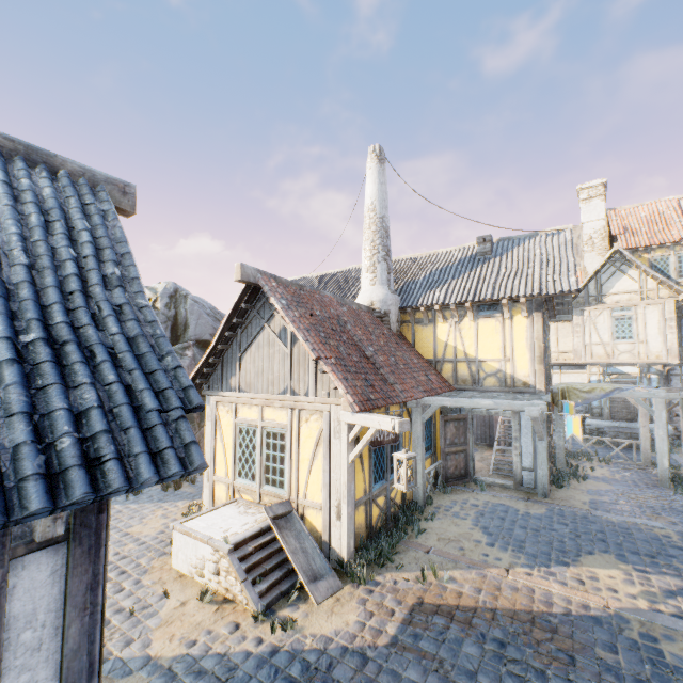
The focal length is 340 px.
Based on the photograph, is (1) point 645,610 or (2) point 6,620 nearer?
(2) point 6,620

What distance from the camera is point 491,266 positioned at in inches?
483

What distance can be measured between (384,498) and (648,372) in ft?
56.0

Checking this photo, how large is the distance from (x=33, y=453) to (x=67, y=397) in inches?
17.6

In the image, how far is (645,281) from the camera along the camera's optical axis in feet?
56.6

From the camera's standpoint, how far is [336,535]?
21.0ft

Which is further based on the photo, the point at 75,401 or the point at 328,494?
the point at 328,494

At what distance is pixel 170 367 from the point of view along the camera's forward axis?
9.87ft

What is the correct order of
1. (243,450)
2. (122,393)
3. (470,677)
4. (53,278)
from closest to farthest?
(122,393) < (53,278) < (470,677) < (243,450)

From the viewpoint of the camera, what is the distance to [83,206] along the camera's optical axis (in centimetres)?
378

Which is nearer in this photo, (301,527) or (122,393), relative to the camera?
(122,393)

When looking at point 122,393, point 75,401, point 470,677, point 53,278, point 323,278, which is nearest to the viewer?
point 75,401

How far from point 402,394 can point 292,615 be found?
4.57m

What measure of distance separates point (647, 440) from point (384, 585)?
1309 cm

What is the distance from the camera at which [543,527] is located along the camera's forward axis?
26.2 feet

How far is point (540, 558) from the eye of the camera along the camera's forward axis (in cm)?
669

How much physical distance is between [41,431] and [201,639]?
4430mm

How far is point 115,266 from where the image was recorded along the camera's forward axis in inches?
133

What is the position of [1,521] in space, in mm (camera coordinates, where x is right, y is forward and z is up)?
(-1618, 1626, -856)

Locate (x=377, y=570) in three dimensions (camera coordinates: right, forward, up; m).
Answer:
(0.66, 6.29, -4.21)

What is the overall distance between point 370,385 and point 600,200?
70.8ft

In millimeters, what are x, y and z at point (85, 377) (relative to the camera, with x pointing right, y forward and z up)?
(-1797, 2400, -251)

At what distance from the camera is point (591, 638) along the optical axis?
471cm
